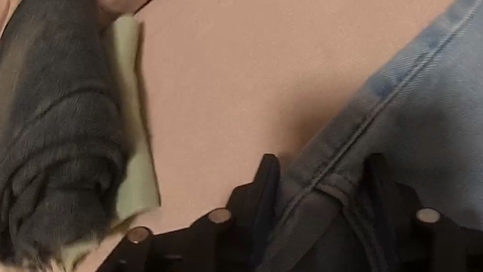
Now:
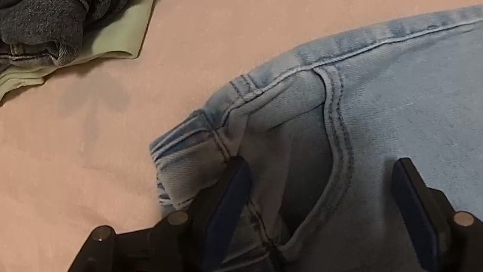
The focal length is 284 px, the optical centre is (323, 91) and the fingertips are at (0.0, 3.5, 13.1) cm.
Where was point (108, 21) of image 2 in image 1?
[118, 184]
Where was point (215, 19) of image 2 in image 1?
[201, 144]
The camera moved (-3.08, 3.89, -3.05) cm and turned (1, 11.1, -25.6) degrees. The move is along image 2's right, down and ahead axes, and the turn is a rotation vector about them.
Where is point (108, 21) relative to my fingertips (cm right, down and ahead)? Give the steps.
Match in image 1: (118, 184)
Lens distortion: too large to triangulate
Estimated depth ~ 13.9 cm
Right of the camera ~ -13.8 cm
Down from the camera ~ -4.5 cm
Offset = (right, down, depth) - fingertips = (-13.8, -4.5, 13.9) - (0.0, 3.5, 13.1) = (-13.8, -8.0, 0.8) cm
Would closing now pinch that exact spot? no
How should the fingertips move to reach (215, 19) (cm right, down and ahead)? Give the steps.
Match in image 1: (201, 144)
Lens distortion: large, but it has little effect on this depth
With the camera's turn undone = (201, 144) rotated by (-1, -11.1, 25.6) degrees = (116, 77)
Disparity in x = 116 - 215 = -99 px
Pixels from centre = 116 - 323 = -207 px
Depth = (focal length * move right - pixels from centre * move ahead) / disparity = (284 * (-3.08) - (-207) * (-3.05)) / (-99) = (-874.72 - 631.35) / (-99) = -1506.07 / (-99) = 15.2 cm
Right of the camera ~ -6.3 cm
Down from the camera ~ -4.2 cm
Offset = (right, down, depth) - fingertips = (-6.3, -4.2, 15.2) - (0.0, 3.5, 13.1) = (-6.3, -7.7, 2.1) cm
Would closing now pinch that exact spot? no
